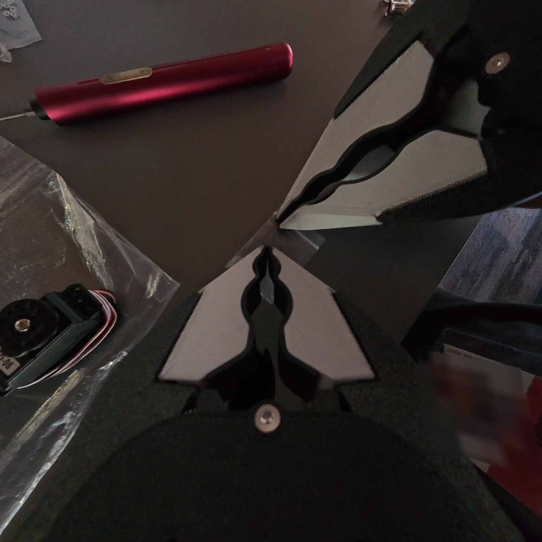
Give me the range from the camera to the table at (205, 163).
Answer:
15.9 centimeters
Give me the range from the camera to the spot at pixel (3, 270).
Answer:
13.5 centimeters
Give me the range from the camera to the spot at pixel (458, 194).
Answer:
8.8 centimeters
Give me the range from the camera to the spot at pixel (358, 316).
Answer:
8.4 centimeters
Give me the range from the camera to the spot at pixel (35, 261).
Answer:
13.8 centimeters
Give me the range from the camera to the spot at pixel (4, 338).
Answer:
9.0 centimeters
